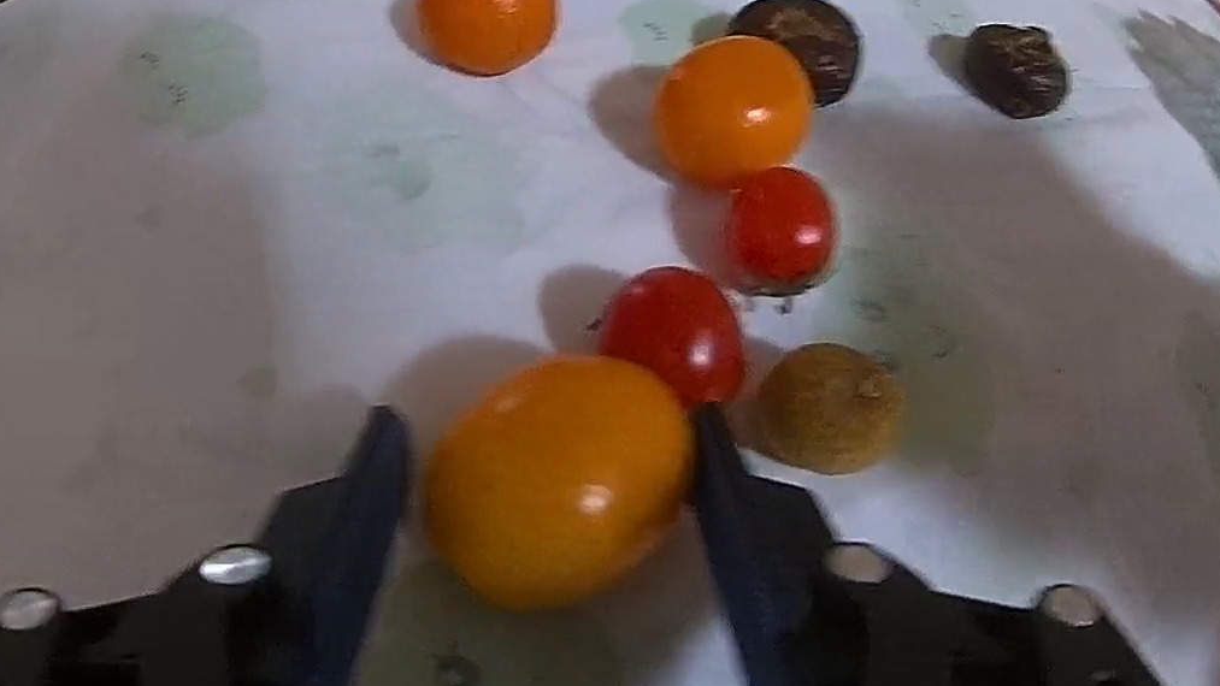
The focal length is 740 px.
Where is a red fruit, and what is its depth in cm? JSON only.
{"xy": [671, 321], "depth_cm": 12.7}
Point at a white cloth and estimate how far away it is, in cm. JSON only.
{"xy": [95, 267], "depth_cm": 15.3}
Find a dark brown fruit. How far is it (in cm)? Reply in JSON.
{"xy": [1012, 66], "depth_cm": 21.3}
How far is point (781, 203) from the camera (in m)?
0.152
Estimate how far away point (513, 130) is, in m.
0.193
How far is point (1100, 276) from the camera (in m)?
0.174
